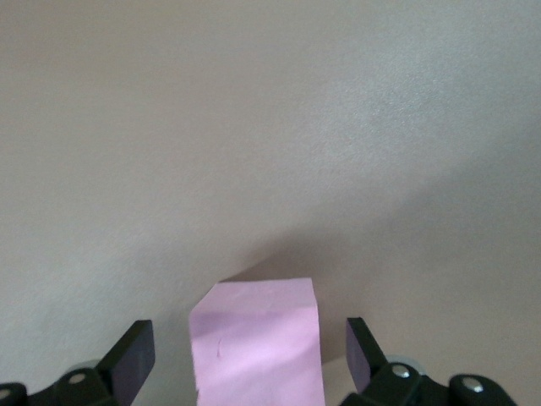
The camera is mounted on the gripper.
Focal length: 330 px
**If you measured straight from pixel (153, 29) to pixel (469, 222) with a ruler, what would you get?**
~24.0 cm

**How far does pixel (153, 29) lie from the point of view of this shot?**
~21.4 cm

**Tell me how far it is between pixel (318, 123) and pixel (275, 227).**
~7.2 cm

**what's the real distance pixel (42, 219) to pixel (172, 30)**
~15.4 cm

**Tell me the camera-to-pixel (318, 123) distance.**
~21.0 cm

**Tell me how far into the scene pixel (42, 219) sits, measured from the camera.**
~22.0 cm

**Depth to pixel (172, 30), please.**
~21.3 cm

